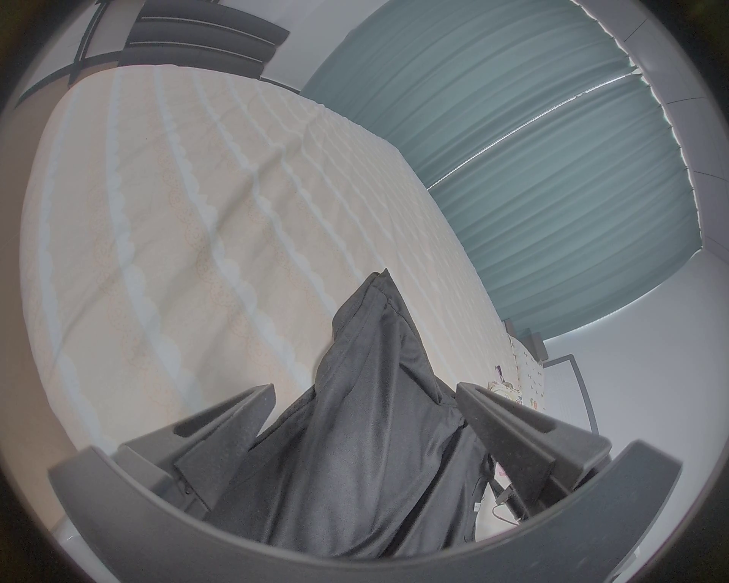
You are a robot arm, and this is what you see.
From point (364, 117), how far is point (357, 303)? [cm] approximately 182.8 centimetres
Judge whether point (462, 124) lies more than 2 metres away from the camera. no
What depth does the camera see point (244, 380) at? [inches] approximately 4.9 inches
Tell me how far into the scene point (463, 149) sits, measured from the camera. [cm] approximately 113.1 centimetres
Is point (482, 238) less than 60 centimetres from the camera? no
